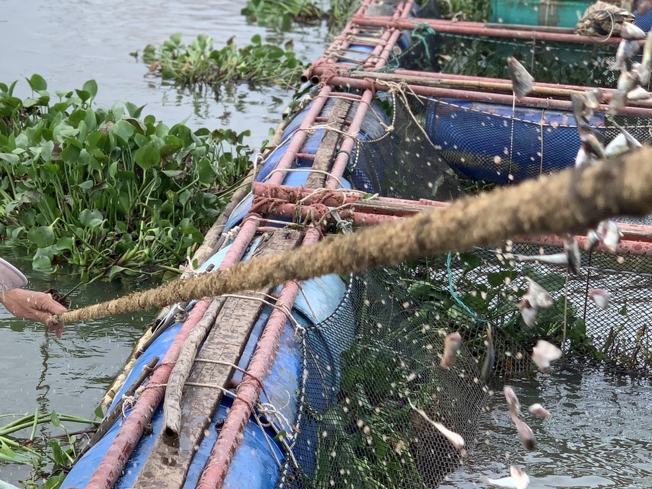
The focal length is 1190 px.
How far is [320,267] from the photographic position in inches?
66.5

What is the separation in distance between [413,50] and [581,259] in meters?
3.41

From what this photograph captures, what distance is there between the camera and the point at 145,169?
6002 mm

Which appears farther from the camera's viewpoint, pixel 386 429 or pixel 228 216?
pixel 228 216

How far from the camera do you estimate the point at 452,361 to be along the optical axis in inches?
166

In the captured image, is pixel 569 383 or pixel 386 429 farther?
pixel 569 383

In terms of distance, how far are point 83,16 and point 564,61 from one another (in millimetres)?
6140

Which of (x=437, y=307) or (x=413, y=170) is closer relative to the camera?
(x=437, y=307)

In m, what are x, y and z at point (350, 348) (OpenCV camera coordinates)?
(0.08, 0.33, 3.78)

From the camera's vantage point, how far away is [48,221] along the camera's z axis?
5.96 meters

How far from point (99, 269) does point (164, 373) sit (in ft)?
9.60

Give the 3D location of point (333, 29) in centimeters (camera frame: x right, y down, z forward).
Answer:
(8, -236, 1322)

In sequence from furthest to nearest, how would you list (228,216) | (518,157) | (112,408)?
(518,157) > (228,216) > (112,408)

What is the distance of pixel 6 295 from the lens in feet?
9.49

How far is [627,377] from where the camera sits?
4913 mm

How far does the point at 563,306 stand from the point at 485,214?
11.6ft

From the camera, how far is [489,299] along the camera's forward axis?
474cm

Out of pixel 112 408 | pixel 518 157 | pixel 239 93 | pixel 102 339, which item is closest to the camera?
pixel 112 408

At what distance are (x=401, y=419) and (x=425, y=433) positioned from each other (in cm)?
18

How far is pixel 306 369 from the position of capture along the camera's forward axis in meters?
3.32

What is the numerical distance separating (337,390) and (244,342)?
50cm

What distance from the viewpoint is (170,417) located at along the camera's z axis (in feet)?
8.75

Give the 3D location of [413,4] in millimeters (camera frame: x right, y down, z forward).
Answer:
(675, -1859, 9412)
